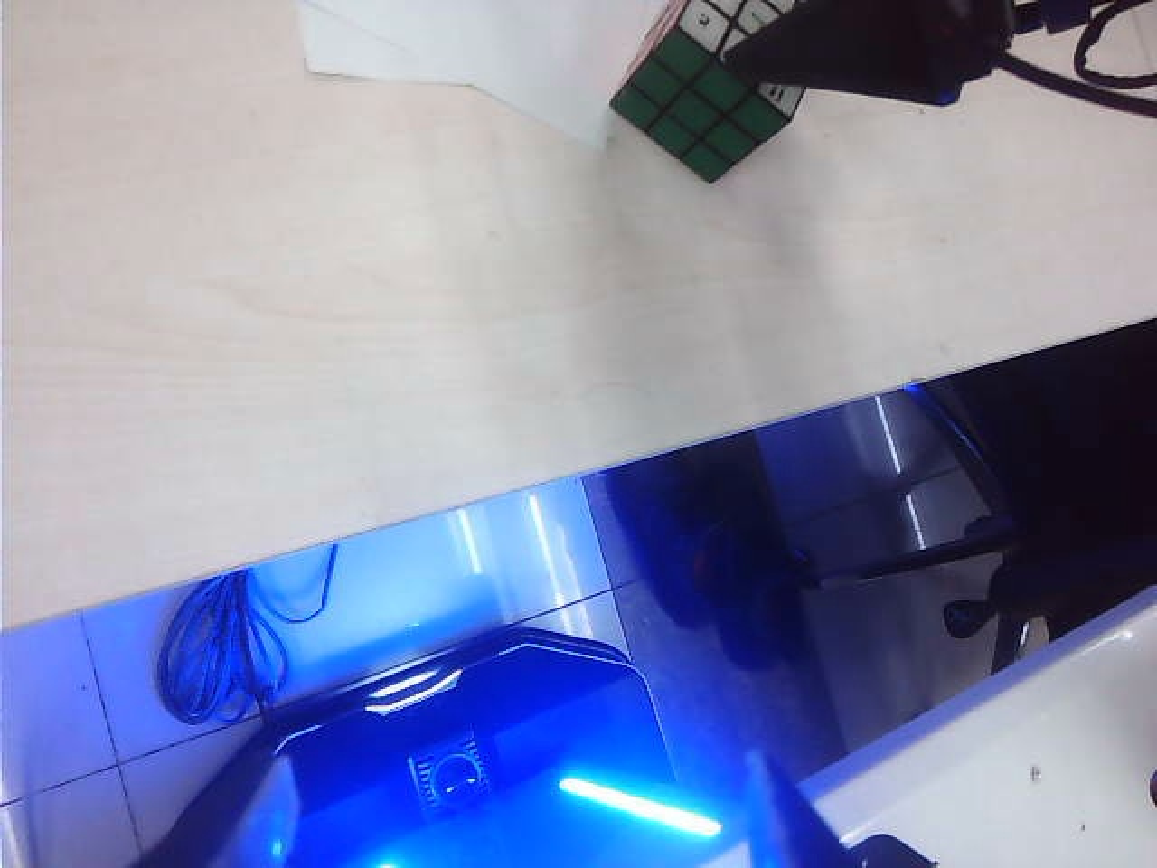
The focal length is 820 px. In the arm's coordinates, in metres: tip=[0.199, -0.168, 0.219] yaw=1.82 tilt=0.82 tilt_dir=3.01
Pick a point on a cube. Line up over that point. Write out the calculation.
Cube: at (696, 100)
Spot straight below the gripper: (271, 642)
Error right in the picture ~ 0.111 m
Error up in the picture ~ 0.221 m
Picture right, in the arm's axes = (cos(yaw), sin(yaw)) = (cos(1.82), sin(1.82)) = (-0.247, 0.969)
Picture up, in the arm's axes = (-sin(yaw), cos(yaw)) = (-0.969, -0.247)
Move = error right * picture right + error up * picture up = 0.111 * (-0.247, 0.969) + 0.221 * (-0.969, -0.247) = (-0.242, 0.053) m
Goal = tip + move = (0.199, -0.168) + (-0.242, 0.053) = (-0.043, -0.115) m
Length of the move = sqrt((-0.242)**2 + 0.053**2) = 0.248 m
Lined up to begin with (within 0.02 m)? 0.248 >= 0.02, so no
